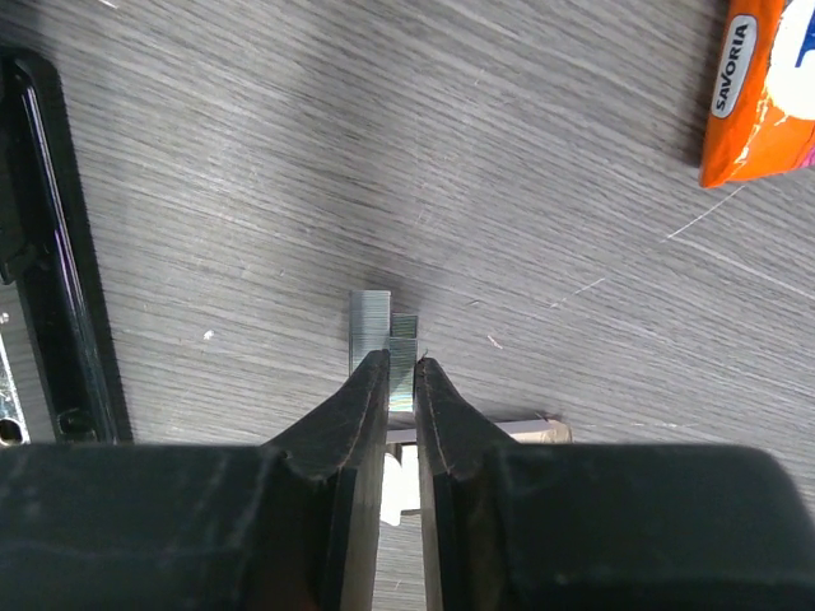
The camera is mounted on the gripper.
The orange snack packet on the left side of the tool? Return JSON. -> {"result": false}
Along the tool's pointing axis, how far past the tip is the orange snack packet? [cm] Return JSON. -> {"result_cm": 3.4}
